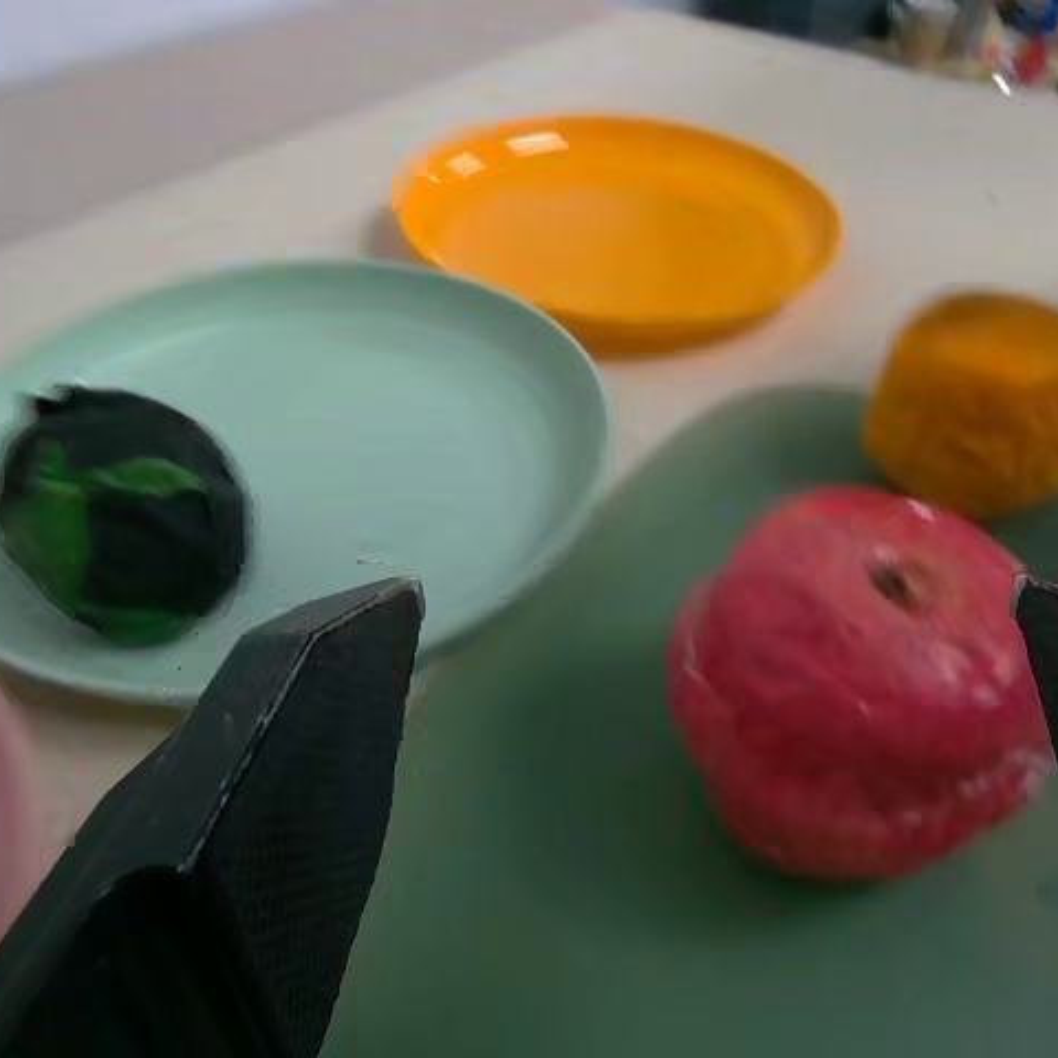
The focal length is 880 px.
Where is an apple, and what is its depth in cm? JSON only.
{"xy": [856, 704], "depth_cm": 14.6}
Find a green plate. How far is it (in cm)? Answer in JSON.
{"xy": [411, 424], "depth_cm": 28.9}
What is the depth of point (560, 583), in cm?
24.3
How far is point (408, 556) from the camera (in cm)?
24.6
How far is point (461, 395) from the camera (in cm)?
30.0
